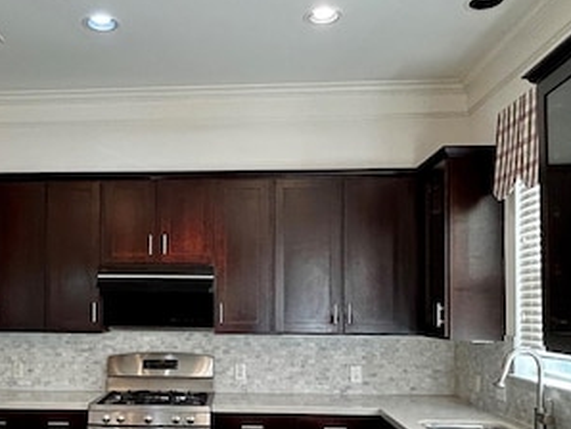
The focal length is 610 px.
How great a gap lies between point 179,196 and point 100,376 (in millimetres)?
1347

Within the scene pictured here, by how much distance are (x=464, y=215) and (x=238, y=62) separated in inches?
60.2

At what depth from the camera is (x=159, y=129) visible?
4.10 meters

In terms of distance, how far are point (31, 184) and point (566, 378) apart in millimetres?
3216

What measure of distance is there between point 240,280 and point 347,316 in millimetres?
710

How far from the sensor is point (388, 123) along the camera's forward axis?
13.8ft

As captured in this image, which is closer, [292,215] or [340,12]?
[340,12]

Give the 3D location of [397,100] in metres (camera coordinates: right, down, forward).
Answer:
(0.69, -0.70, 4.19)

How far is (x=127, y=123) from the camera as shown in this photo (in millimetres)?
4091

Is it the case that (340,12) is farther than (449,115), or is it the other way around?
(449,115)

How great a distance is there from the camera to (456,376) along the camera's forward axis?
4.08 metres

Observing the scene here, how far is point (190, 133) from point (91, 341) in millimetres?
1573

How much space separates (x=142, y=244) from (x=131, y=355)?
2.58ft

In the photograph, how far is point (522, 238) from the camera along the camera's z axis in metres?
3.27

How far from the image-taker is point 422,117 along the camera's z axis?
4214 millimetres

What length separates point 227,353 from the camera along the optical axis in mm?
4052

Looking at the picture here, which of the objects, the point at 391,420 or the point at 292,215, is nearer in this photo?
the point at 391,420

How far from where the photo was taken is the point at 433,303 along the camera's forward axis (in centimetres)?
360

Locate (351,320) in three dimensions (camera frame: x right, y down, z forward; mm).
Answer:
(400, 679, 3867)

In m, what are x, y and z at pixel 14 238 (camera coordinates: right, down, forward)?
(-1.78, 0.15, 3.80)

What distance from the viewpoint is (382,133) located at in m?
4.20
